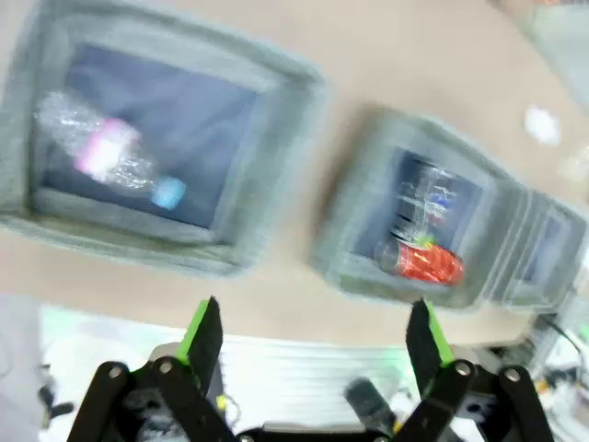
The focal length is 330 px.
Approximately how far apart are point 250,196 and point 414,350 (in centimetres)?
25.5

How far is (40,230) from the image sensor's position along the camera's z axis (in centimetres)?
25.5

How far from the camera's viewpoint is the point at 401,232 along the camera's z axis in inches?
16.71

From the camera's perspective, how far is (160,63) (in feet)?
0.959

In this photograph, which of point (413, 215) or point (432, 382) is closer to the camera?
point (432, 382)

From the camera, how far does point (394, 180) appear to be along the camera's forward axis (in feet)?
1.386

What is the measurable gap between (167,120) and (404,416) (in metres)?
0.936

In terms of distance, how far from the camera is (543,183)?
1.784 ft

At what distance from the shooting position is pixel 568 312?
1.264 m

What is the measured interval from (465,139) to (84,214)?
0.434m

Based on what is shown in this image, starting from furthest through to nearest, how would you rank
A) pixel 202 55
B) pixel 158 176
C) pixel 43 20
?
pixel 158 176 → pixel 202 55 → pixel 43 20

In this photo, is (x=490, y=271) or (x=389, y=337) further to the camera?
(x=389, y=337)

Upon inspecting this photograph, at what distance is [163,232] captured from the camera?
1.147ft

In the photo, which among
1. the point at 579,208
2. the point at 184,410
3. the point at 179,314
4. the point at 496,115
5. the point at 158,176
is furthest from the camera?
the point at 579,208

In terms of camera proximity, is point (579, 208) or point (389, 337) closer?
point (389, 337)

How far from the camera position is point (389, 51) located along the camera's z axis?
363 millimetres

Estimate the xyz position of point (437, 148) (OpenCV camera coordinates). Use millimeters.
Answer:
(192, -105, 423)

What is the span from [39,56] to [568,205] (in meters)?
0.784

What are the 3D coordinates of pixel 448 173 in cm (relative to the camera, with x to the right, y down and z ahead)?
(19.0, -6.5, 38.8)

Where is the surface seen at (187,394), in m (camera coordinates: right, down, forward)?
(-0.034, 0.052, 0.090)

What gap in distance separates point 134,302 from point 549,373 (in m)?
2.000

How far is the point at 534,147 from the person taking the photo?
19.69 inches

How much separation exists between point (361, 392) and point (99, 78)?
0.812 m
